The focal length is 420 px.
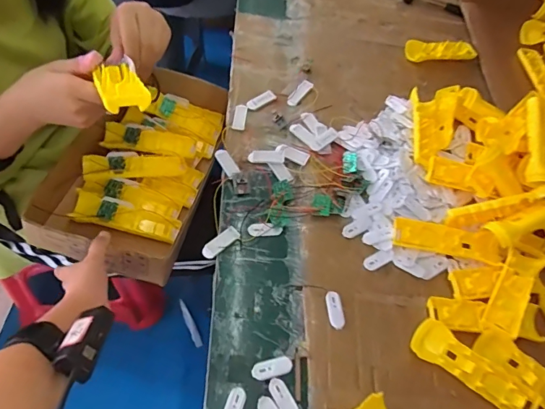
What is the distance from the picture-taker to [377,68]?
82.6 cm

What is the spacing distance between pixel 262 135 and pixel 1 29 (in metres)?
0.392

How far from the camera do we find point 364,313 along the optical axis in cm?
56.0

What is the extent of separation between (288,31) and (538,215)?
56.8 centimetres

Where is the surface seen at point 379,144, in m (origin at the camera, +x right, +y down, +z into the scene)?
(0.175, -0.099, 0.684)

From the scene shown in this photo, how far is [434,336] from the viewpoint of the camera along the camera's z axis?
1.784 feet

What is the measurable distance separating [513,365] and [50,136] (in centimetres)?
77.5

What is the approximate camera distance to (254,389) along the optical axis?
0.497 meters

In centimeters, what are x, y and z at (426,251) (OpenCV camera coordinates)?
(22.8, 6.9, 61.7)

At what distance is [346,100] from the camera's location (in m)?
0.753

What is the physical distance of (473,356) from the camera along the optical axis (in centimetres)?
53.7

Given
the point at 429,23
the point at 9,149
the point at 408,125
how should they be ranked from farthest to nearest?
the point at 429,23 → the point at 408,125 → the point at 9,149

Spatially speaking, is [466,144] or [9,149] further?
[466,144]

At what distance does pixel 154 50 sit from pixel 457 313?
0.515 metres

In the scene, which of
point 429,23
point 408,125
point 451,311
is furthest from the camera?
point 429,23

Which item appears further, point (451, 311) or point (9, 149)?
point (451, 311)

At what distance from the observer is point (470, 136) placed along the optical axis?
75.1 cm

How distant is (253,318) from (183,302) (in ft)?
2.463

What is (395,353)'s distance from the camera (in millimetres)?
537

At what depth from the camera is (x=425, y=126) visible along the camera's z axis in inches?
27.31

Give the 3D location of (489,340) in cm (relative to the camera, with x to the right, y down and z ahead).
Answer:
(28.5, 17.9, 54.7)

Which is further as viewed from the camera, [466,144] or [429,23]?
[429,23]

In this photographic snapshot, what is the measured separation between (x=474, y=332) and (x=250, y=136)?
44.3 centimetres
